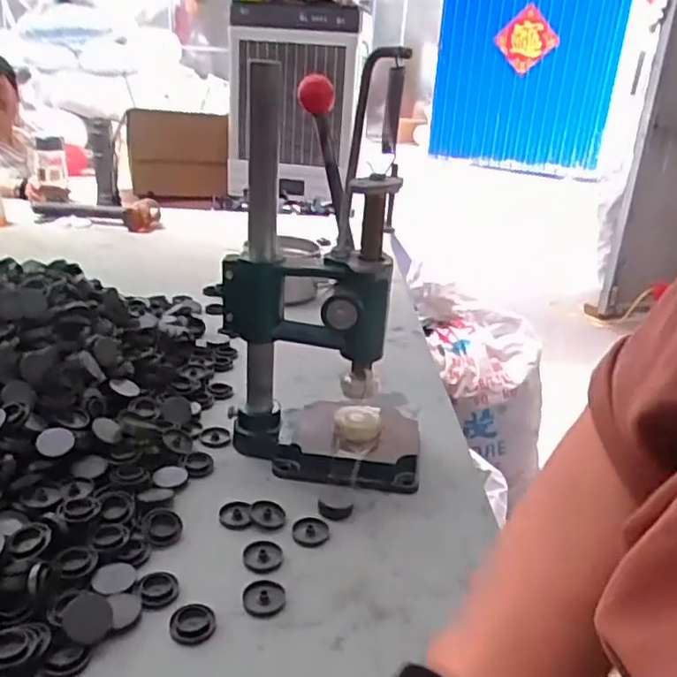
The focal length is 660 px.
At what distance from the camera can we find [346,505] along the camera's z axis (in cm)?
60.6

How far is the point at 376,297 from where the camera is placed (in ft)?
1.987

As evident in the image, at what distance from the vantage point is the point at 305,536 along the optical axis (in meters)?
0.574

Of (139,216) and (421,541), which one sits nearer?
(421,541)

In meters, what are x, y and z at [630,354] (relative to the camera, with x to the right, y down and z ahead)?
(0.123, 0.007, 0.276)

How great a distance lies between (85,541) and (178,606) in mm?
101

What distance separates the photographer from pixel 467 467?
0.723 m

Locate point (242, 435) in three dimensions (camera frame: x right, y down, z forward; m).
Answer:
(-0.103, 0.104, 0.703)

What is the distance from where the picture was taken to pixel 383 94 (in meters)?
0.612

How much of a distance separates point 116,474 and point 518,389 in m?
1.137

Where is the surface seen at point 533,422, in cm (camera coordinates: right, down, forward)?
(48.0, 20.6, 161.3)

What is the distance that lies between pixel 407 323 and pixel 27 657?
75.4 centimetres

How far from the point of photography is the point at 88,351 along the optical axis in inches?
28.26

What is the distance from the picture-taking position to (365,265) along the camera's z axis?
1.983ft

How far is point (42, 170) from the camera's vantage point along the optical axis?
1.625 m

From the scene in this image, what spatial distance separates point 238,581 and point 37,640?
0.148 m

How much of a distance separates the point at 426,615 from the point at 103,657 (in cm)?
23.4

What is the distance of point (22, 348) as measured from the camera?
2.230 feet

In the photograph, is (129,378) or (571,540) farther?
(129,378)

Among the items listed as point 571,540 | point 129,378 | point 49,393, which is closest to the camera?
point 571,540

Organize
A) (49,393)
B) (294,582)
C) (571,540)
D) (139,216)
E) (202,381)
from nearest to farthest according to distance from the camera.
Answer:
1. (571,540)
2. (294,582)
3. (49,393)
4. (202,381)
5. (139,216)

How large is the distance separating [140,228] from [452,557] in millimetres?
1205

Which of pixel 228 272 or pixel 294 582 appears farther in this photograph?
pixel 228 272
